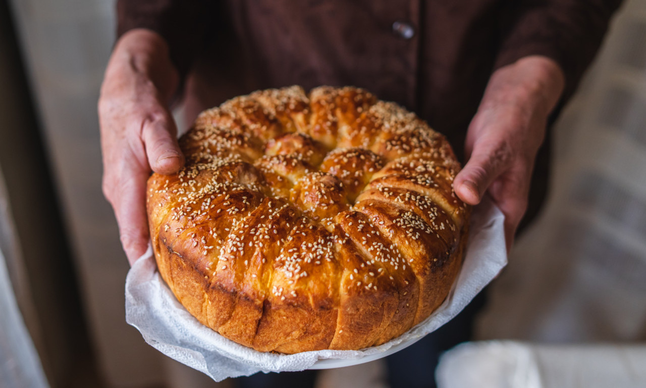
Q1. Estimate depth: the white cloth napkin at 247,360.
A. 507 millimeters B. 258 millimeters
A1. A

